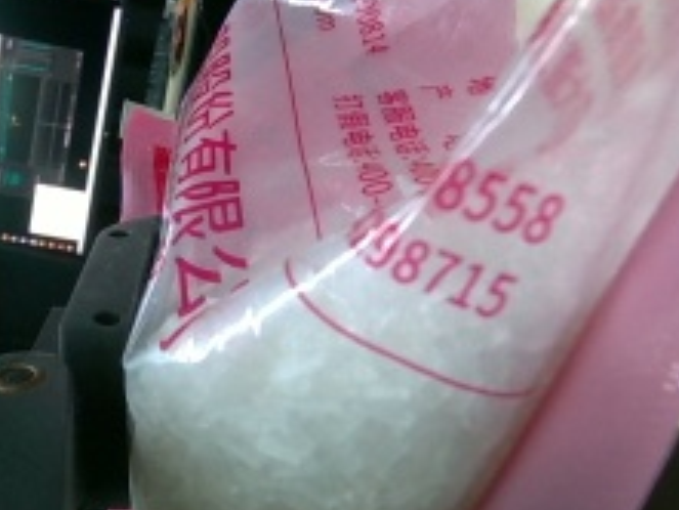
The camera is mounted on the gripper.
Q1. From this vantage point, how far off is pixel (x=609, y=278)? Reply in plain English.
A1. Close to 66 mm.

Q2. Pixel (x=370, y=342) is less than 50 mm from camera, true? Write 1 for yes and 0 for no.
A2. 0

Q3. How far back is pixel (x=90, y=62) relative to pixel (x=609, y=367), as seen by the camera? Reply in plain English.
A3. Pixel (x=90, y=62) is 1629 mm farther back.

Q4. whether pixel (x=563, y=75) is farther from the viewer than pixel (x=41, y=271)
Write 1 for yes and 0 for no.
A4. 0

